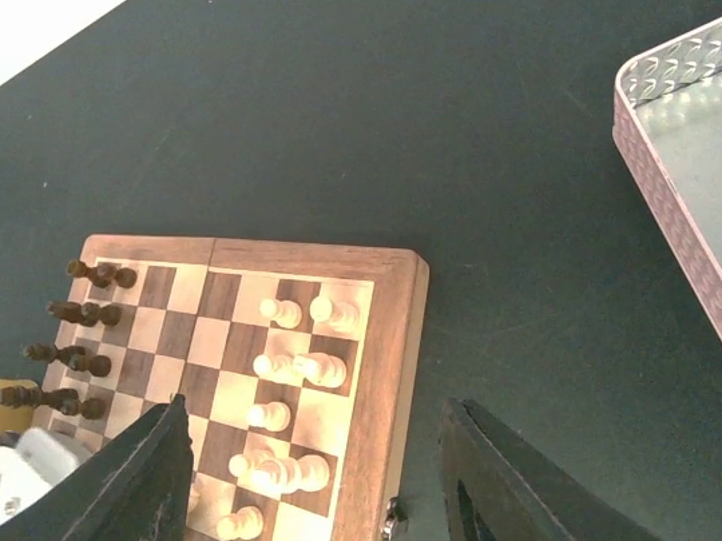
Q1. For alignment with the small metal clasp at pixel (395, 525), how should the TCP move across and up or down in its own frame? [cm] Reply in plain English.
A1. In the gripper's own frame, pointing the fingers straight at the small metal clasp at pixel (395, 525) calls for a shift of 4.3 cm to the right and 16.4 cm down.

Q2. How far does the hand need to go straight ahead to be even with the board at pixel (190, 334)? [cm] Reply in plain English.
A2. The forward offset of the board at pixel (190, 334) from the gripper's fingertips along the tool axis is 21.4 cm.

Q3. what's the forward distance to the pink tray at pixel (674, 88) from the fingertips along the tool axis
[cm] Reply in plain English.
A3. The pink tray at pixel (674, 88) lies ahead of the gripper tips, along the gripper axis, by 20.2 cm.

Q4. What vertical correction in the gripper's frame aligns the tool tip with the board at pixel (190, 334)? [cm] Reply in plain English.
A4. The up/down move of the end effector in its own frame that lines it up with the board at pixel (190, 334) is 13.0 cm down.

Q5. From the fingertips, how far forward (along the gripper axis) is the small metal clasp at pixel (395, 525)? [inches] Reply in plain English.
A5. Counting only the direction the gripper points, the small metal clasp at pixel (395, 525) is ahead of the jaw tips by 4.0 in.

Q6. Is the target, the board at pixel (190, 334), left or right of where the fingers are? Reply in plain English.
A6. For alignment with the board at pixel (190, 334), the direction of travel is left.

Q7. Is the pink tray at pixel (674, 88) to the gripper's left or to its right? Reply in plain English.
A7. To bring the tool in line with the pink tray at pixel (674, 88), nudge it right.

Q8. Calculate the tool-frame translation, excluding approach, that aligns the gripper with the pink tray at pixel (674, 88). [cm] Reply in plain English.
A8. To center the pink tray at pixel (674, 88) on the tool axis, the gripper moves 18.2 cm to the right and 3.1 cm up.

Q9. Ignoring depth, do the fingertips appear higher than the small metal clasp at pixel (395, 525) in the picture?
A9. Yes.

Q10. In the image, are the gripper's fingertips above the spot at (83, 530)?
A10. Yes.

